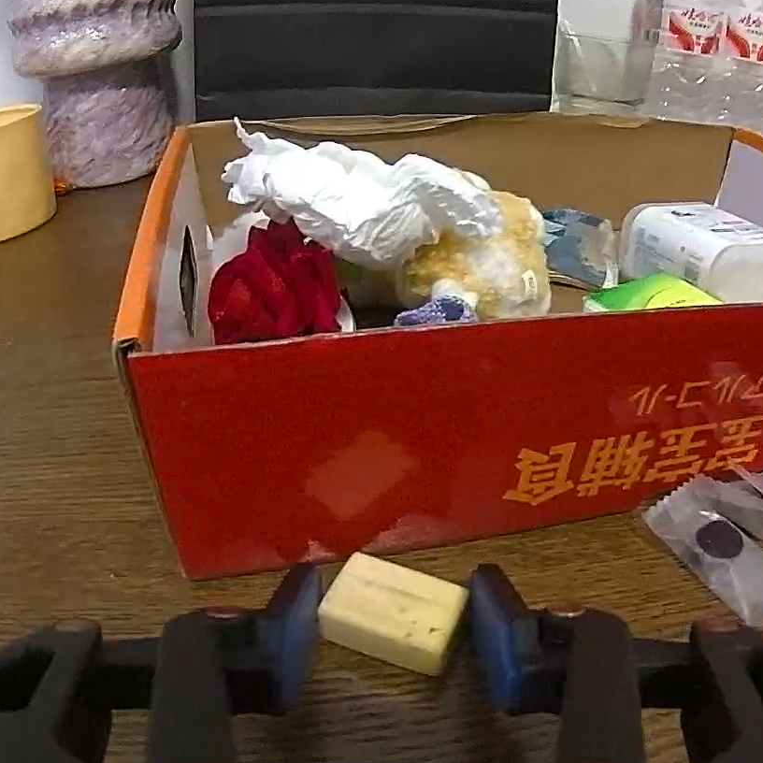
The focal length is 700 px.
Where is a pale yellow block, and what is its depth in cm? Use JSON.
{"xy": [392, 610], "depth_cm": 15.7}
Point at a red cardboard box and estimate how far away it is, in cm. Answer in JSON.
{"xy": [496, 430], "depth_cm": 16.8}
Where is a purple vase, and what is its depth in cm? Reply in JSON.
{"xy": [93, 28], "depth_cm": 40.4}
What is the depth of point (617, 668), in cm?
8.5
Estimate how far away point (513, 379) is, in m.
0.160
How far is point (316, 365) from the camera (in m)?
0.146
